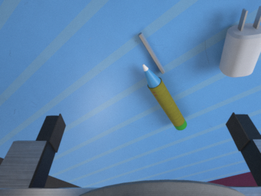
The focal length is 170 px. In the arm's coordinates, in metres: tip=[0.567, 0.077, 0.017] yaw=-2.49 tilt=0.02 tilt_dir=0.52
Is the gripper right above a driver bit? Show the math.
Driver bit: pixel (150, 52)
Going straight down, the gripper lands at: (141, 44)
Offset right in the picture ≈ 0.010 m
Offset up in the picture ≈ -0.006 m
Picture right, in the arm's axes = (cos(yaw), sin(yaw)) = (cos(-2.49), sin(-2.49)) = (-0.795, -0.606)
Picture up, in the arm's axes = (-sin(yaw), cos(yaw)) = (0.606, -0.795)
Move = offset right × picture right + offset up × picture up = 0.010 × (-0.795, -0.606) + (-0.006) × (0.606, -0.795) = (-0.012, -0.001) m
Goal = tip + move = (0.567, 0.077) + (-0.012, -0.001) = (0.555, 0.076) m
Distance to move = √((-0.012)² + (-0.001)²) = 0.012 m
Lined up (within 0.02 m)? 0.012 < 0.02, so yes
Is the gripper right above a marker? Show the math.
Marker: pixel (165, 99)
Going straight down, the gripper lands at: (141, 44)
Offset right in the picture ≈ 0.030 m
Offset up in the picture ≈ -0.062 m
Picture right, in the arm's axes = (cos(yaw), sin(yaw)) = (cos(-2.49), sin(-2.49)) = (-0.795, -0.606)
Picture up, in the arm's axes = (-sin(yaw), cos(yaw)) = (0.606, -0.795)
Move = offset right × picture right + offset up × picture up = 0.030 × (-0.795, -0.606) + (-0.062) × (0.606, -0.795) = (-0.061, 0.031) m
Goal = tip + move = (0.567, 0.077) + (-0.061, 0.031) = (0.506, 0.108) m
Distance to move = √((-0.061)² + 0.031²) = 0.068 m
Lined up (within 0.02 m)? 0.068 ≥ 0.02, so no
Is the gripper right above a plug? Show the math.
Plug: pixel (242, 47)
Going straight down, the gripper lands at: (141, 44)
Offset right in the picture ≈ 0.085 m
Offset up in the picture ≈ 0.012 m
Picture right, in the arm's axes = (cos(yaw), sin(yaw)) = (cos(-2.49), sin(-2.49)) = (-0.795, -0.606)
Picture up, in the arm's axes = (-sin(yaw), cos(yaw)) = (0.606, -0.795)
Move = offset right × picture right + offset up × picture up = 0.085 × (-0.795, -0.606) + 0.012 × (0.606, -0.795) = (-0.060, -0.061) m
Goal = tip + move = (0.567, 0.077) + (-0.060, -0.061) = (0.507, 0.016) m
Distance to move = √((-0.060)² + (-0.061)²) = 0.086 m
Lined up (within 0.02 m)? 0.086 ≥ 0.02, so no
